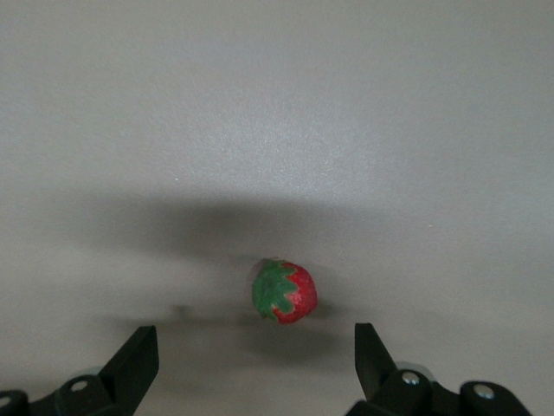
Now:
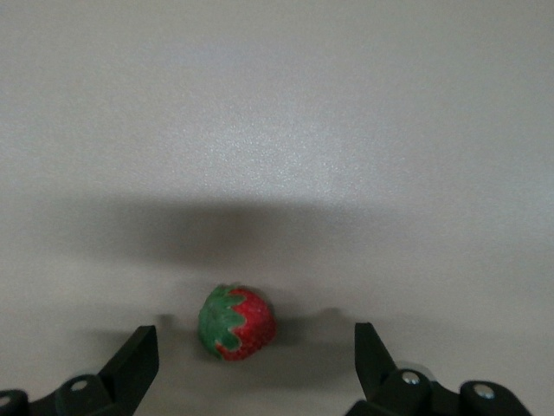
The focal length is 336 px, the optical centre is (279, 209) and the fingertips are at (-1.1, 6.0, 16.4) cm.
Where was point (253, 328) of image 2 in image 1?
[303, 295]
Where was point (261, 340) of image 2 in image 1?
[308, 307]
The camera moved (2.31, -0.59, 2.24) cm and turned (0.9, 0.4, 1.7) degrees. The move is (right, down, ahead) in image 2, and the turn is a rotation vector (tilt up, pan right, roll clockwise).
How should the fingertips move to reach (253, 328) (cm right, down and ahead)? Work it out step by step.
Match in image 1: (303, 295)
Lens distortion: small
With the camera's turn undone = (303, 295) rotated by (-0.9, -0.4, -1.7) degrees = (303, 300)
Shift in x = 303 - 253 = 50 px
Pixels from centre = 303 - 279 = 24 px
Depth = (focal length · move right - pixels from centre · move ahead) / shift = (336 · 2.31 - 24 · 2.24) / 50 = (776.16 - 53.76) / 50 = 722.4 / 50 = 14.4 cm
Right of the camera = (x - centre x) · depth / focal length = (253 - 279) · 14.4 / 336 = -1.1 cm
Down from the camera = (y - centre y) · depth / focal length = (328 - 209) · 14.4 / 336 = 5.1 cm
From the fingertips = (right, down, depth) - fingertips = (-1.1, 5.1, 14.4) - (-1.1, 6.0, 16.4) = (0.0, -0.9, -2.0) cm
Between the fingers? maybe
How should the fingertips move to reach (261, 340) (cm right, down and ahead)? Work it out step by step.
Match in image 1: (308, 307)
Lens distortion: small
With the camera's turn undone = (308, 307) rotated by (-0.9, -0.4, -1.7) degrees = (309, 312)
Shift in x = 309 - 261 = 48 px
Pixels from centre = 309 - 279 = 30 px
Depth = (focal length · move right - pixels from centre · move ahead) / shift = (336 · 2.31 - 30 · 2.24) / 48 = (776.16 - 67.2) / 48 = 708.96 / 48 = 14.8 cm
Right of the camera = (x - centre x) · depth / focal length = (261 - 279) · 14.8 / 336 = -0.8 cm
Down from the camera = (y - centre y) · depth / focal length = (340 - 209) · 14.8 / 336 = 5.8 cm
From the fingertips = (right, down, depth) - fingertips = (-0.8, 5.8, 14.8) - (-1.1, 6.0, 16.4) = (0.3, -0.2, -1.6) cm
Between the fingers? yes
